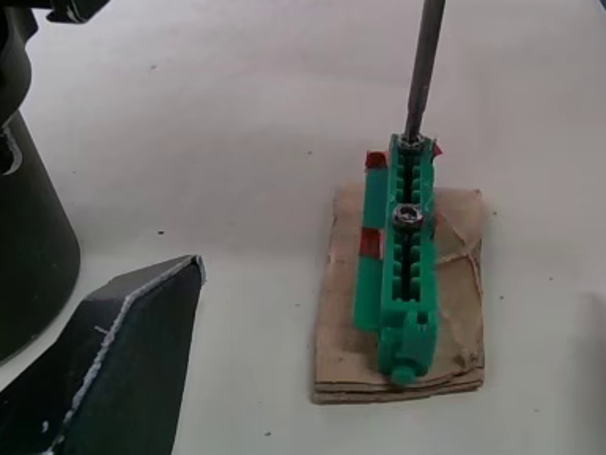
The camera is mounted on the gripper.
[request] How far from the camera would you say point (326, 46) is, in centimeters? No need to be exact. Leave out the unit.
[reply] 18
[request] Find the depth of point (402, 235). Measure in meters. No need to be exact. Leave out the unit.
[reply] 0.10
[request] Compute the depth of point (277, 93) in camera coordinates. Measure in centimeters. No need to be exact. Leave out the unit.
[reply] 16
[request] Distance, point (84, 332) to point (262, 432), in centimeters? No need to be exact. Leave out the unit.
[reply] 3
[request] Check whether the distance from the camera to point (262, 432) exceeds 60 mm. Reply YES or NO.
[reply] YES
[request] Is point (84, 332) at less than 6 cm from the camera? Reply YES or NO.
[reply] NO
